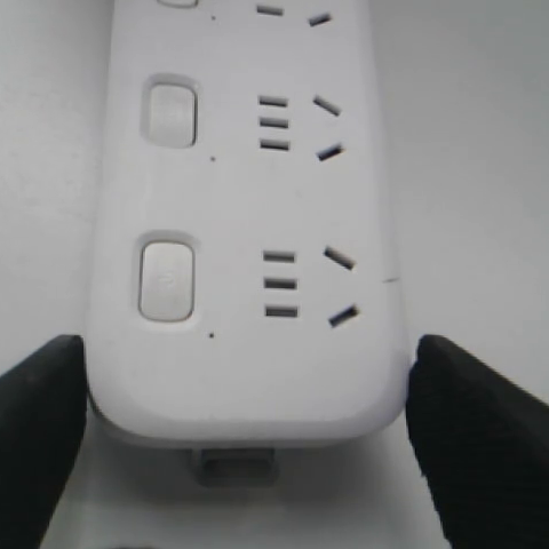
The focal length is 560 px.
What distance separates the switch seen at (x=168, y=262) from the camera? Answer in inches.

4.3 in

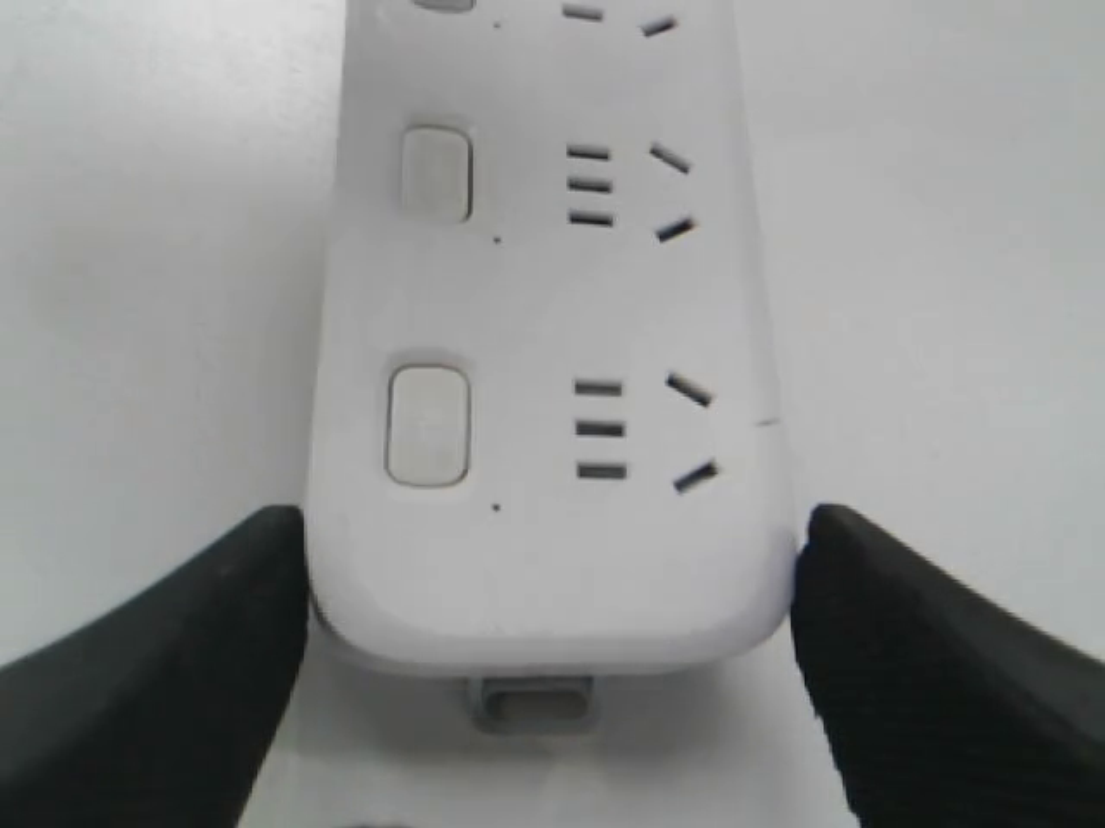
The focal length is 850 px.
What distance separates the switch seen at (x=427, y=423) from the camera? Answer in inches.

4.2 in

